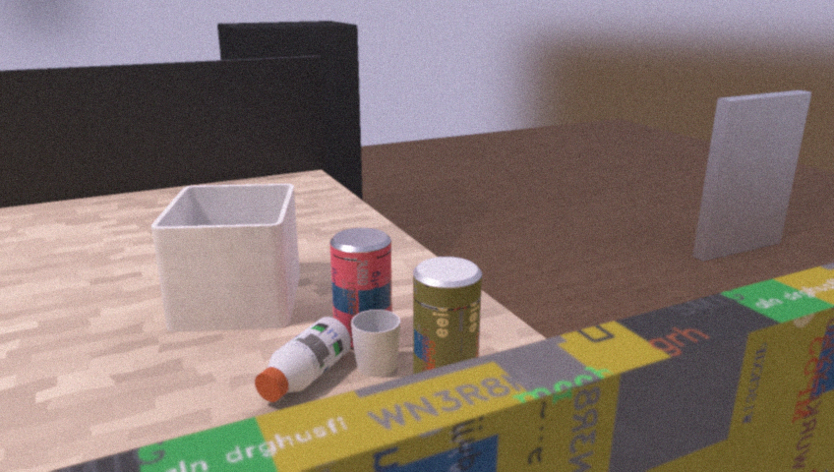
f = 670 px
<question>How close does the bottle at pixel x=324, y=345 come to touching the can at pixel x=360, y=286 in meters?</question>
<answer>0.016 m</answer>
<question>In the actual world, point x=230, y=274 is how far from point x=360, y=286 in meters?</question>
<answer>0.158 m</answer>
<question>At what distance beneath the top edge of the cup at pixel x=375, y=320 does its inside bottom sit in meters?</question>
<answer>0.047 m</answer>
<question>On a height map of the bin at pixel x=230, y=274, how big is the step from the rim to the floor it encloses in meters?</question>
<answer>0.122 m</answer>
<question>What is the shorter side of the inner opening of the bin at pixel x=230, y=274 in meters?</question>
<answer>0.132 m</answer>
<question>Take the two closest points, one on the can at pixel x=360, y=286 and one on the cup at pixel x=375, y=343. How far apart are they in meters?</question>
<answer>0.007 m</answer>
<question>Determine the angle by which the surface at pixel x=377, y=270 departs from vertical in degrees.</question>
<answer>0 degrees</answer>
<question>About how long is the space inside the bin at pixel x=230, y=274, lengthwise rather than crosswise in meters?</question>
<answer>0.153 m</answer>
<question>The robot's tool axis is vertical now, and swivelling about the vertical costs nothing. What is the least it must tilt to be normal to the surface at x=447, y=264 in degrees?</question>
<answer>0 degrees</answer>
